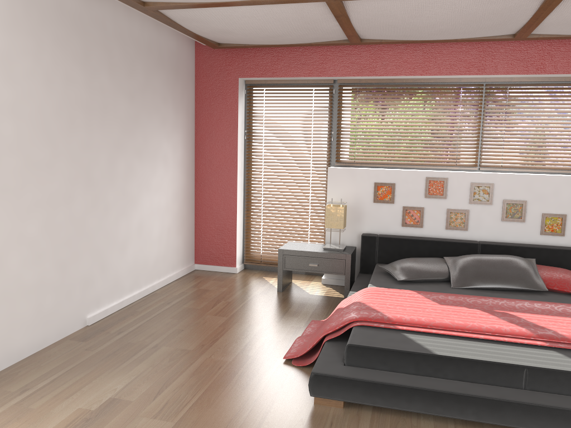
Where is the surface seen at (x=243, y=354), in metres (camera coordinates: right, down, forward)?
(-0.28, 0.94, 3.32)

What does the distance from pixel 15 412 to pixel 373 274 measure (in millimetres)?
2834

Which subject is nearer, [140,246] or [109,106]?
[109,106]

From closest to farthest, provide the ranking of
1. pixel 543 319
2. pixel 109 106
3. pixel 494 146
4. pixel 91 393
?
pixel 91 393, pixel 543 319, pixel 109 106, pixel 494 146

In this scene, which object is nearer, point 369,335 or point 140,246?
point 369,335

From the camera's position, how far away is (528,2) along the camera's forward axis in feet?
10.7

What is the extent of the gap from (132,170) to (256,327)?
1713 millimetres

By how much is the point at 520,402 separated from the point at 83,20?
3.63 m

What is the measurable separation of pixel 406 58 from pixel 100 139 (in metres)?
2.90

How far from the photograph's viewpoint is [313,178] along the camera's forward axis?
5286mm

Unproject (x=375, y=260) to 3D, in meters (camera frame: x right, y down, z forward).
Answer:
(0.87, 0.45, 4.77)

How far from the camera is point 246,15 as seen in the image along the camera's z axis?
3.67m

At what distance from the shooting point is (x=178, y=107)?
4.99 metres

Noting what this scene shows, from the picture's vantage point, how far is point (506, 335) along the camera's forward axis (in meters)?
2.85

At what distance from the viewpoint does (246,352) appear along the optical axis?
3349 mm

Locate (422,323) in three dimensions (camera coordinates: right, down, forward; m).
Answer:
(0.83, 0.66, 2.98)

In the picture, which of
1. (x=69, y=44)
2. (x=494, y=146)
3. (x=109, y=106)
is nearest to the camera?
(x=69, y=44)

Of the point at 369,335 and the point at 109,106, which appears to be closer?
the point at 369,335

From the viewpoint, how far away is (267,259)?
554cm

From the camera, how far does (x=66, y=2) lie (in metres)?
3.35

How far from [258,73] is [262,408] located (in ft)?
11.6

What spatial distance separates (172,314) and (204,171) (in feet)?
6.11

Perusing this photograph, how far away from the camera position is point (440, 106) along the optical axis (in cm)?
489
